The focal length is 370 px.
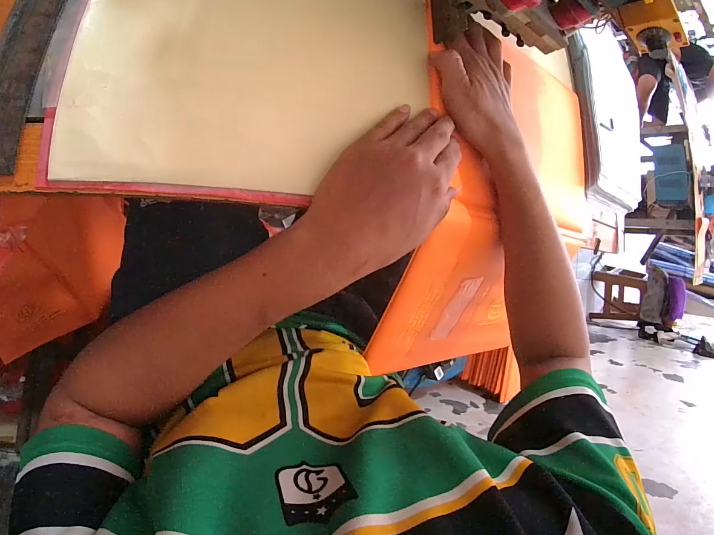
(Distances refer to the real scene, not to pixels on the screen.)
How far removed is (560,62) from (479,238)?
16.60 inches

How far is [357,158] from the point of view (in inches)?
10.40

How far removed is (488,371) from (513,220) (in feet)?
2.476

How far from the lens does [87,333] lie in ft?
0.788

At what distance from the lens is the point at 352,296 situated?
43.4 cm

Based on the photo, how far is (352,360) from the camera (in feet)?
1.224

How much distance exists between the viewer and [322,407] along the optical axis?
29.7 centimetres

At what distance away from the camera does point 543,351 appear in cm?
35.2

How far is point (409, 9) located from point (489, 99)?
0.128m

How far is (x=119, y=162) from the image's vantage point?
0.645 ft

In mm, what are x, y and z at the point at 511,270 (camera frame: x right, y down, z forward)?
(165, 3, 373)

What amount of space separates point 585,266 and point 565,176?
237.9 cm

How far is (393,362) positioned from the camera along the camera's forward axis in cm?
45.0

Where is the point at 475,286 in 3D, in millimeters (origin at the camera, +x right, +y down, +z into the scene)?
(143, 23, 434)

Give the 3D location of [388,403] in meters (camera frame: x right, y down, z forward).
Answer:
(0.027, 0.112, 0.294)

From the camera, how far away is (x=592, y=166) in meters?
0.509
